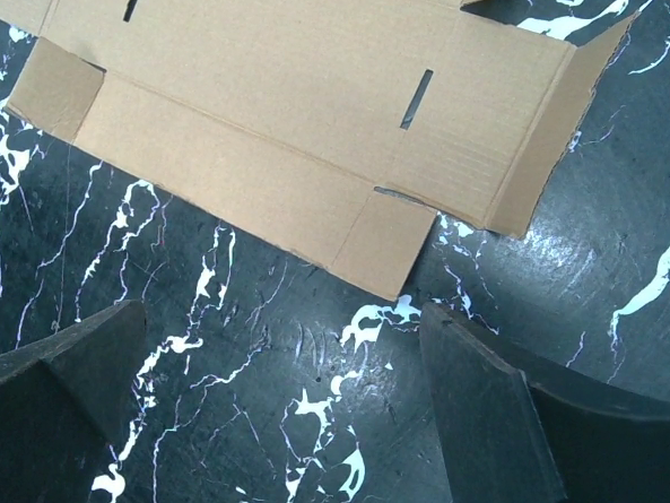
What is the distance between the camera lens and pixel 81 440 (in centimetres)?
10.4

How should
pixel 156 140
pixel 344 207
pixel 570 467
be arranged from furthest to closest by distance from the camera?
pixel 156 140 → pixel 344 207 → pixel 570 467

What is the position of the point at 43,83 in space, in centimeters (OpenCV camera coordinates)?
(-16.2, -9.4, 26.1)

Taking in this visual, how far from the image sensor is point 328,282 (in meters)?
0.251

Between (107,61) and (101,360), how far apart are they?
230 millimetres

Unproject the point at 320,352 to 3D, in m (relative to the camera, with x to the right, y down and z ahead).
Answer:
(-0.008, 0.052, 0.252)

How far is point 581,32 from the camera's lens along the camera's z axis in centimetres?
22.3

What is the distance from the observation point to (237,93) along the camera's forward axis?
0.860 ft

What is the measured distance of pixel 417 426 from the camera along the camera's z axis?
24.0 centimetres

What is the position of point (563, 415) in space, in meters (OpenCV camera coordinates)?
(0.033, 0.023, 0.072)

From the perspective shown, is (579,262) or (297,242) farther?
(297,242)

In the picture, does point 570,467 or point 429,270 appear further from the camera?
point 429,270

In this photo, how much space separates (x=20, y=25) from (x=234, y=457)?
0.975 feet

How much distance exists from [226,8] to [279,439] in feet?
0.768

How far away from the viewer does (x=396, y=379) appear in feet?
0.796

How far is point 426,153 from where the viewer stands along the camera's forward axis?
238 millimetres

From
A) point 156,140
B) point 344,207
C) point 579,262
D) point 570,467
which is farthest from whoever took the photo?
point 156,140

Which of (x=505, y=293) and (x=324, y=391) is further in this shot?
(x=324, y=391)

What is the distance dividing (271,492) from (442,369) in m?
0.175

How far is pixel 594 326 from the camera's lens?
222 millimetres

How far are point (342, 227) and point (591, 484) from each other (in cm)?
18.7

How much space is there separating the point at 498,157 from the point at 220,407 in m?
0.192

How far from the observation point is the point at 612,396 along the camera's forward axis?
7.8 cm
